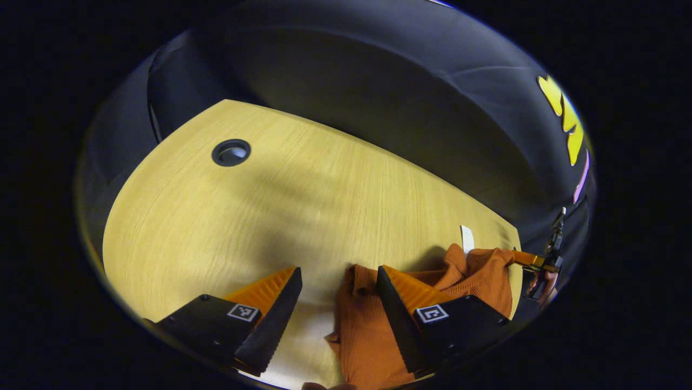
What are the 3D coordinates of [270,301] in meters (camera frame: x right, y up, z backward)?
(-0.048, -0.075, -0.084)

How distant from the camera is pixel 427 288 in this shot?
0.100m

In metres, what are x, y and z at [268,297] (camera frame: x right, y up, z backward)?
(-0.051, -0.075, -0.089)

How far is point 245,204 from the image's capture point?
0.190 metres

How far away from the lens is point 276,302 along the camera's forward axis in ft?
0.281

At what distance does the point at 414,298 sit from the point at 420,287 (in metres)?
0.016

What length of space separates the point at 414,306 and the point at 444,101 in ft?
0.884

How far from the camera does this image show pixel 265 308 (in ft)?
0.247

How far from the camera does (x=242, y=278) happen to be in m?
0.142

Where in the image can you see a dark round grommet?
(231, 153)

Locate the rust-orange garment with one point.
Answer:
(367, 330)

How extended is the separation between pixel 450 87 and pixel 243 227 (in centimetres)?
33.2

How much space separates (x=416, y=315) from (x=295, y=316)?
13.5 cm

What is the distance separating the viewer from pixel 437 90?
168 mm

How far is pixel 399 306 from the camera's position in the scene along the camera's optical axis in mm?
87

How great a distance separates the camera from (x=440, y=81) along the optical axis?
151mm
